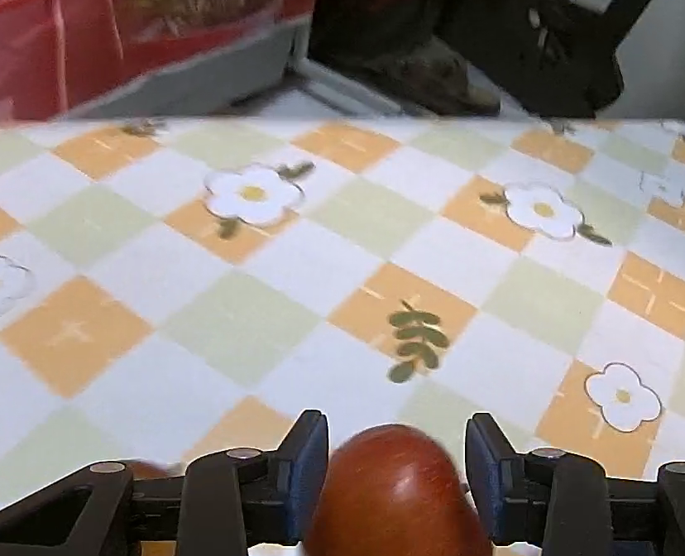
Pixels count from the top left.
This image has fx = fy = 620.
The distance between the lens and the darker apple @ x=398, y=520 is 17.0 centimeters.
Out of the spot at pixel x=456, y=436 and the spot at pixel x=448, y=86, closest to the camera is the spot at pixel x=456, y=436.
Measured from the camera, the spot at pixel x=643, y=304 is 33.0 centimeters away.
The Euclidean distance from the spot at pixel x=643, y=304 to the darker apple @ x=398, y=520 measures 23.2 centimeters.
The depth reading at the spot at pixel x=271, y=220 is 34.2 centimeters.
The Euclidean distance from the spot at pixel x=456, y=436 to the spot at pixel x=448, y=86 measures 126.1 centimeters.
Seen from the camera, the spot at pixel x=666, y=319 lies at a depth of 32.4 centimeters.
